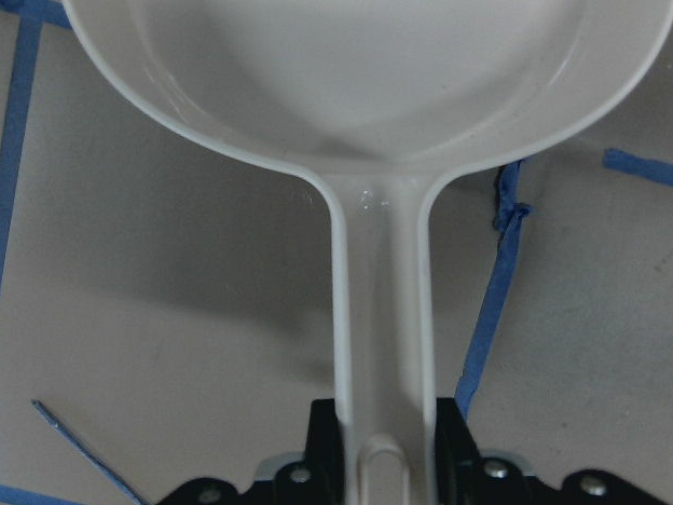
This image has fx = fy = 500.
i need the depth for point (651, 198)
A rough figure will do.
Approximately 233mm.
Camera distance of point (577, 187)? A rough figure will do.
Approximately 233mm.
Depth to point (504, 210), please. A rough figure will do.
Approximately 234mm.
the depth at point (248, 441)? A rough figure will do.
Approximately 251mm.
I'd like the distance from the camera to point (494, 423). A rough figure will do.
Approximately 250mm.
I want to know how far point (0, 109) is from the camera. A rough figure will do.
Approximately 228mm.
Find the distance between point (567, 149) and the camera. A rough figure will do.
Approximately 230mm.
